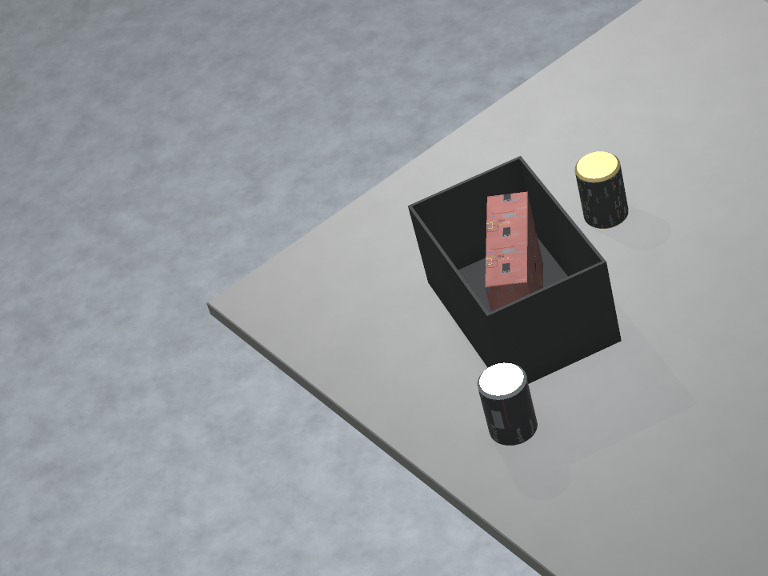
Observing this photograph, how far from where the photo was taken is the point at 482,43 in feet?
18.030

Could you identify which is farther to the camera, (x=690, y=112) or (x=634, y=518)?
(x=690, y=112)

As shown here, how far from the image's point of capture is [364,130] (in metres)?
5.345

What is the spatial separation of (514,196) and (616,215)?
0.217 m

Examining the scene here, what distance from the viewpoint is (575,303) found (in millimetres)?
3418

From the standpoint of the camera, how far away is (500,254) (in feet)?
11.347

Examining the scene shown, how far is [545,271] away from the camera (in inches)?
143.67

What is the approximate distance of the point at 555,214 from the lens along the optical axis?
3.538m

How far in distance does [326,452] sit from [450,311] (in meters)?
1.070

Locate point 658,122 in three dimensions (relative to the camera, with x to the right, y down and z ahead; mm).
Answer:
(468, -282, 3862)

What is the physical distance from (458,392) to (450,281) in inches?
6.79

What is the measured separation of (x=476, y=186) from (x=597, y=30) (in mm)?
1929

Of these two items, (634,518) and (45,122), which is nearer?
(634,518)

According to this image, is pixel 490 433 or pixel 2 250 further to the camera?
pixel 2 250

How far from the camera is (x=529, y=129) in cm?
392.0

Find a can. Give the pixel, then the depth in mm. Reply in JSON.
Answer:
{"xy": [507, 404], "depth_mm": 3328}

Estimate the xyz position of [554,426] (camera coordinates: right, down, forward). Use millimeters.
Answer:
(255, 209, 3405)

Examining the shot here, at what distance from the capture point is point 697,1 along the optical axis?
13.397 ft
